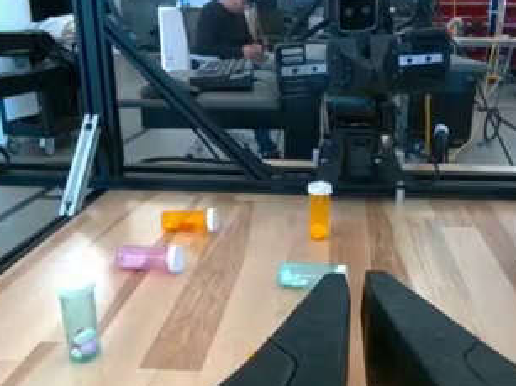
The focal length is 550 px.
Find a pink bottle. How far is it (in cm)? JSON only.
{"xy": [138, 257], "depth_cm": 50.6}
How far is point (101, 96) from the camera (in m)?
0.733
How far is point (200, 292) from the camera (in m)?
0.467
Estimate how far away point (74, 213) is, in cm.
63.5
